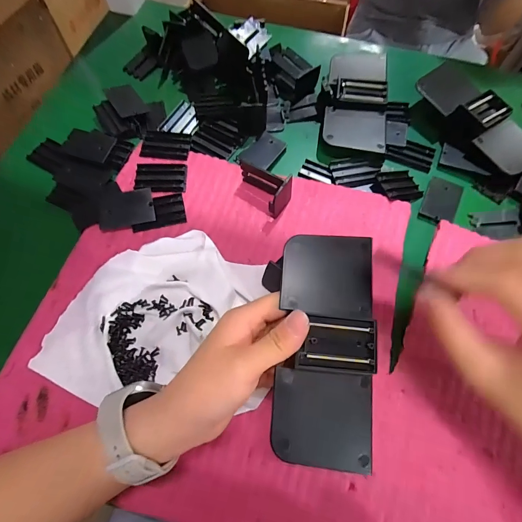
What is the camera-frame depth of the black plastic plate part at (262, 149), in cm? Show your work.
Opposite edges: (267, 132), (240, 163)
Actual span parallel to the image plane ≈ 4.7 cm
Apparent span = √((267 - 240)² + (163 - 132)²) = 41 px
Focal length ≈ 320 px
Distance = focal length · actual span / apparent span = 320 · 4.7 / 41 = 36.7 cm
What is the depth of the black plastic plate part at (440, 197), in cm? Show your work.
Opposite edges: (447, 180), (434, 222)
Actual span parallel to the image plane ≈ 4.8 cm
Apparent span = √((447 - 434)² + (222 - 180)²) = 44 px
Distance = focal length · actual span / apparent span = 320 · 4.8 / 44 = 34.9 cm
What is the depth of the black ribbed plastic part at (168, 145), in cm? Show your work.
Opposite edges: (142, 143), (190, 149)
Actual span parallel to the image plane ≈ 5.6 cm
Apparent span = √((190 - 142)² + (149 - 143)²) = 48 px
Distance = focal length · actual span / apparent span = 320 · 5.6 / 48 = 37.3 cm
